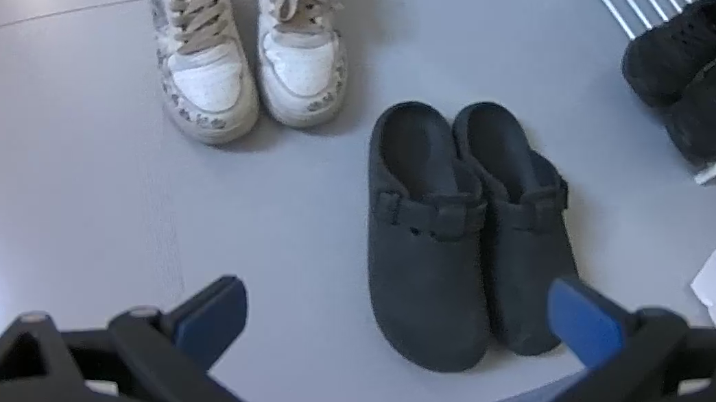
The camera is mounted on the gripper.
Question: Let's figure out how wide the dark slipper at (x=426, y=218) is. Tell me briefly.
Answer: Measured across, the dark slipper at (x=426, y=218) comes to 10.9 cm.

